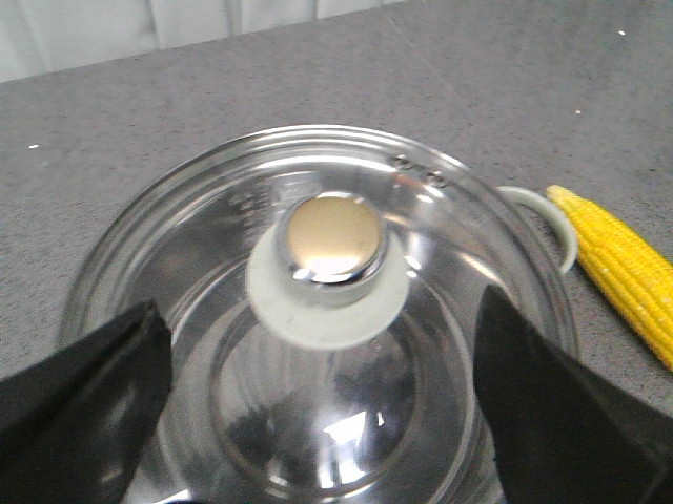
Distance between the spot at (308, 66) and the spot at (542, 125) please
(A) 56.7 centimeters
(B) 26.2 centimeters
=> B
What's the distance to the spot at (542, 125) from the camera position?
(A) 105.0 centimeters
(B) 54.5 centimeters
=> B
Checking: how far is the spot at (134, 450) from my camera right now?
(A) 6.3 centimeters
(B) 9.2 centimeters
=> B
Work out how far the spot at (168, 34) is from the camera's viewpoint.
(A) 30.7 centimeters
(B) 58.4 centimeters
=> B
The spot at (533, 107) — depth?
(A) 87.9 centimeters
(B) 36.0 centimeters
(C) 56.3 centimeters
=> C
